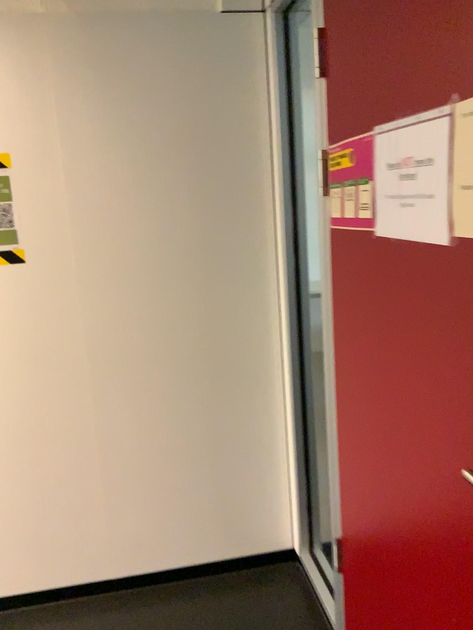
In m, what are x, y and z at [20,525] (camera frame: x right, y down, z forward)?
(-0.81, 0.79, 2.15)

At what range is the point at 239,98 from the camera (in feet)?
6.62

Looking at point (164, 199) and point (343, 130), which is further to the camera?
point (164, 199)

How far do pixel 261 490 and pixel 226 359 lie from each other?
22.1 inches

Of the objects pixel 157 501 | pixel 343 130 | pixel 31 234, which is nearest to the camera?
pixel 343 130

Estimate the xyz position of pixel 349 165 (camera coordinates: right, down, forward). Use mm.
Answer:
(281, -374, 1423)

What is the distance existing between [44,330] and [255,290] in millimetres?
777

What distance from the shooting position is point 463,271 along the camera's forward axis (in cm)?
92

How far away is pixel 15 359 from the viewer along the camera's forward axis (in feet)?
6.68

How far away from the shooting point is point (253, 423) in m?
2.24

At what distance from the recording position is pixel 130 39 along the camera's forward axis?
1.92 meters

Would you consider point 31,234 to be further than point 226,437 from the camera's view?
No

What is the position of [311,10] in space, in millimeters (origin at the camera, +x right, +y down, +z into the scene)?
(239, -967, 1807)

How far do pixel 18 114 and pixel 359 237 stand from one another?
1248mm

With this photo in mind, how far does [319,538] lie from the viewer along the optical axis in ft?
7.69

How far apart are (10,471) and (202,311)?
0.92 m

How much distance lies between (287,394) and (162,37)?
1365mm

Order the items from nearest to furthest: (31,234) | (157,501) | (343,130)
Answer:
(343,130), (31,234), (157,501)

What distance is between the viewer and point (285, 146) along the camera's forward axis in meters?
1.99

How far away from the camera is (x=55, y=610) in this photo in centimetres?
220

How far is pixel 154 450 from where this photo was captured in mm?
2184

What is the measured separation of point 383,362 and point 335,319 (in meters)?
0.35

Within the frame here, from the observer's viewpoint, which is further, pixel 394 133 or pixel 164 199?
pixel 164 199
